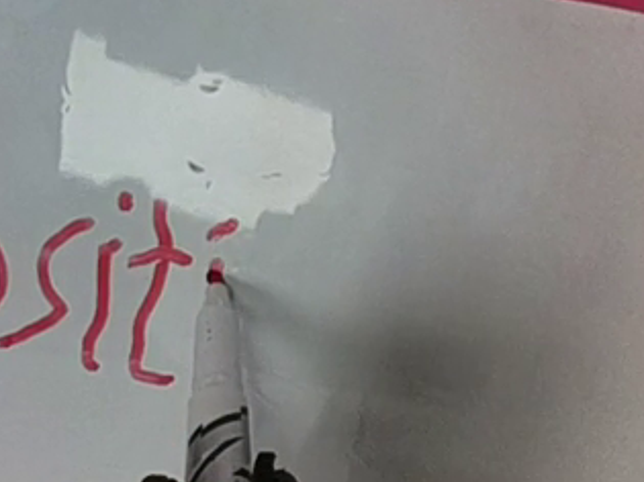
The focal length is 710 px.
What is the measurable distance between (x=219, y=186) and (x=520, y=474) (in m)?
0.090

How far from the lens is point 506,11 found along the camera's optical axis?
0.123 meters

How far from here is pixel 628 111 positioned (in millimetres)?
125

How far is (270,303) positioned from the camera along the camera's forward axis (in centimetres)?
14.2

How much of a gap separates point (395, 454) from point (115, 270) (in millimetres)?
72

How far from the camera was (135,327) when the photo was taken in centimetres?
14.6

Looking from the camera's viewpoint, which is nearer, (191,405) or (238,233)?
(191,405)

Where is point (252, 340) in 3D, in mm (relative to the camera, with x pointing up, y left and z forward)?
(-20, 14, 144)

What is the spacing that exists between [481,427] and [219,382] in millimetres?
62

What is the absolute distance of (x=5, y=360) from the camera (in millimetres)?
151

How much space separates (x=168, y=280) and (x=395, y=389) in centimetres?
5.2

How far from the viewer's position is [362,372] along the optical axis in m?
0.144

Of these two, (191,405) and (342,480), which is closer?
(191,405)

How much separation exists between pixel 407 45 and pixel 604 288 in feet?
0.203

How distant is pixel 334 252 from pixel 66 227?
0.184 ft

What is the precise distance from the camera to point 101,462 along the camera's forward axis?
0.510ft

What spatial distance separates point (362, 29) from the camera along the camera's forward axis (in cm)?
12.6

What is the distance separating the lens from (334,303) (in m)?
0.141

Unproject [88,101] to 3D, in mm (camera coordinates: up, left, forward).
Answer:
(28, 47, 134)

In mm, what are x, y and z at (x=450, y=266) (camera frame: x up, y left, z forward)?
(-5, -25, 137)
